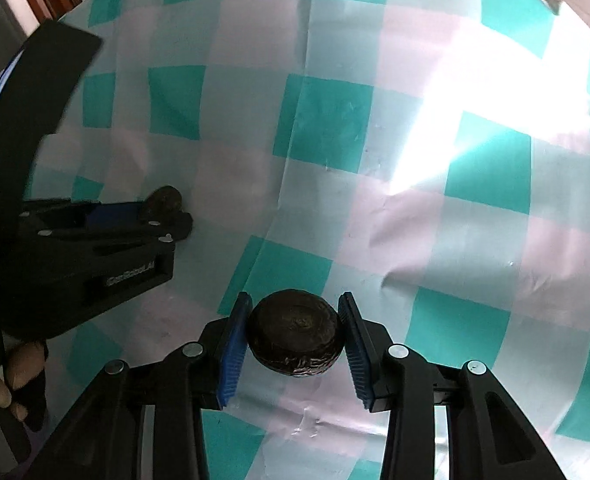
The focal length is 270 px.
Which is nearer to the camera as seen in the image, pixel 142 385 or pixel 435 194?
pixel 142 385

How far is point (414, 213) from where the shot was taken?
0.151 meters

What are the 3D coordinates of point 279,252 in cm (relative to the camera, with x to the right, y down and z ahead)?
(-0.9, 0.7, 16.5)

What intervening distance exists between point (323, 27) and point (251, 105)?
0.241 ft

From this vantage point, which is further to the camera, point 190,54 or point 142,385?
point 190,54

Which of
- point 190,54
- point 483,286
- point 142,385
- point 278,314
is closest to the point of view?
point 142,385

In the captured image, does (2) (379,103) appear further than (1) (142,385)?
Yes

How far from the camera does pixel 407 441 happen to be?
0.043m

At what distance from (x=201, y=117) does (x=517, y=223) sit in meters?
0.228

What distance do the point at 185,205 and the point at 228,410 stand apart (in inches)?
5.57

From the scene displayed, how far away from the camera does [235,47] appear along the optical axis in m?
0.147

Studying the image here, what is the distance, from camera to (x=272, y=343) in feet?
0.315

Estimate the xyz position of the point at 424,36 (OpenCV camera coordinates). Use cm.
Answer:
(7.9, -12.2, 11.3)

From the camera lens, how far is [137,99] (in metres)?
0.182

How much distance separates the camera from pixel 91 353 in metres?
0.148

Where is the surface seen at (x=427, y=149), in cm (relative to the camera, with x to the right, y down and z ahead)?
(8.2, -5.5, 14.4)

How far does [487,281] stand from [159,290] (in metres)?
0.210

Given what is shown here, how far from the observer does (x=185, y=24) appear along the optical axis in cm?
14.1

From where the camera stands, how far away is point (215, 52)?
0.494ft

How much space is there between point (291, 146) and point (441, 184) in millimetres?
99

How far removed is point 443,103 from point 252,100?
0.410ft

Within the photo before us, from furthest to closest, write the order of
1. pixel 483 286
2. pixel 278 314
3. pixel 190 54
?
1. pixel 190 54
2. pixel 483 286
3. pixel 278 314

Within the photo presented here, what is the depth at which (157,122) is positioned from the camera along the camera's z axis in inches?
7.35
